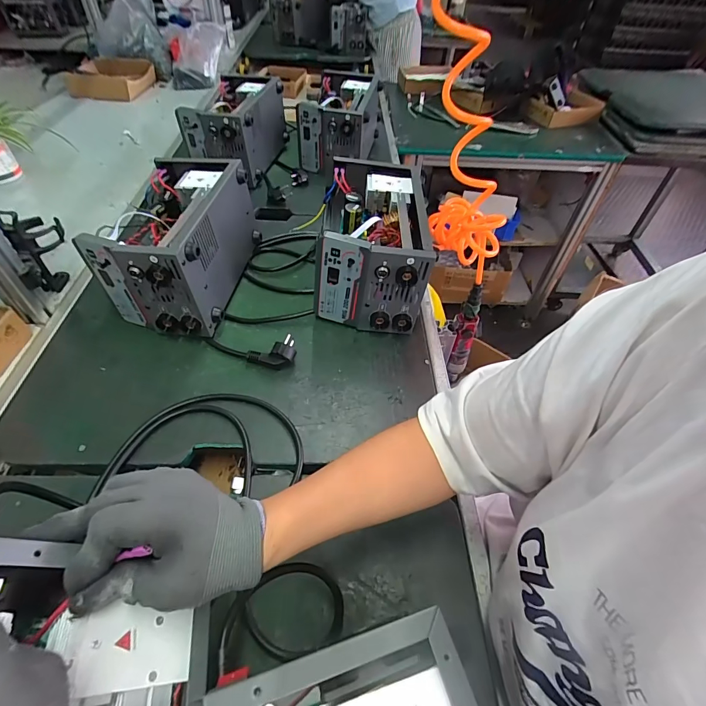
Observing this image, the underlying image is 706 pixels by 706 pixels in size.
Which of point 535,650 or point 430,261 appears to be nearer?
point 535,650

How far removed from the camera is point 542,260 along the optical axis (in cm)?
176.2

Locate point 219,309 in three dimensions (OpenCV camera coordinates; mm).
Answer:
(-211, -68, 614)

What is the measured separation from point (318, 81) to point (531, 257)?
1.262 meters

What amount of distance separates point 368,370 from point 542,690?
397mm

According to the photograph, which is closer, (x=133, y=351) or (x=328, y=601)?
(x=328, y=601)

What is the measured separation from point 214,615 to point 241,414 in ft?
0.859

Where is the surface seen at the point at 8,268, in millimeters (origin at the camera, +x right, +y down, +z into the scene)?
(-499, -123, 563)

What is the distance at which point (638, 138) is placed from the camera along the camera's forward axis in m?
1.249

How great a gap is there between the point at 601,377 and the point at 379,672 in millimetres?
233

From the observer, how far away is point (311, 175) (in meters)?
1.026

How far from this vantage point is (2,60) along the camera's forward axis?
167.8cm

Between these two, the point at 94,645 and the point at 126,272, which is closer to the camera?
the point at 94,645

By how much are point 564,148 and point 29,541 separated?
154.9 cm

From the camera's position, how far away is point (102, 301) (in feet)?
2.144

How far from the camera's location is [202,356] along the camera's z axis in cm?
59.8

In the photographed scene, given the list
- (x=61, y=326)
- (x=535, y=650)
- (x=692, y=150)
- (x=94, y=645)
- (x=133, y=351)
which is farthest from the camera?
(x=692, y=150)

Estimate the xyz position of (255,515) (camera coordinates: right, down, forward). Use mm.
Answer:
(-76, 127, 302)

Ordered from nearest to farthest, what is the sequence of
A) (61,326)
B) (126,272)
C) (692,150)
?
(126,272)
(61,326)
(692,150)

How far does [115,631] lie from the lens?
0.259m

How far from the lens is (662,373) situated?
0.677 feet

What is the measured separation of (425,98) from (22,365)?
5.145 feet

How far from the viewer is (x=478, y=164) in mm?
1236
